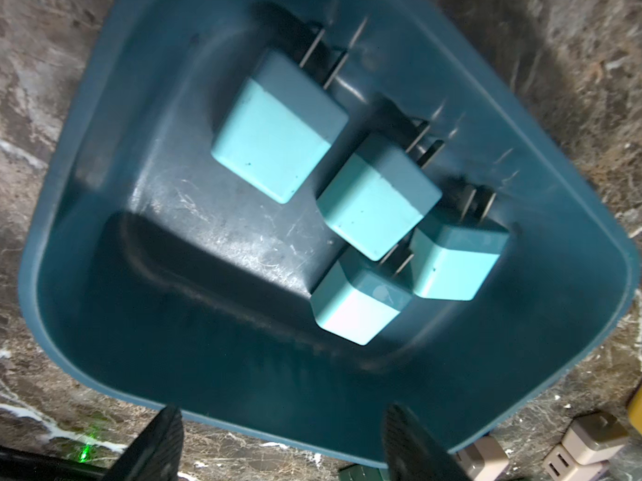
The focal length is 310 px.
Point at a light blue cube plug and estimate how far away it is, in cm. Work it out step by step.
Location: (284, 123)
Edges: (237, 97), (321, 158)
Span in the image = √((321 − 237)² + (158 − 97)²) = 104 px
Physical span ≈ 4.0 cm
Depth = focal length × physical span ÷ span in the image = 310 × 4.0 ÷ 104 = 11.9 cm
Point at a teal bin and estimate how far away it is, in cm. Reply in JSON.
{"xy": [173, 271], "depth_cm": 17.5}
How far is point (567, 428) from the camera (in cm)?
34.5
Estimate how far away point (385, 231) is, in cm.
15.3
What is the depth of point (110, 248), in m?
0.151
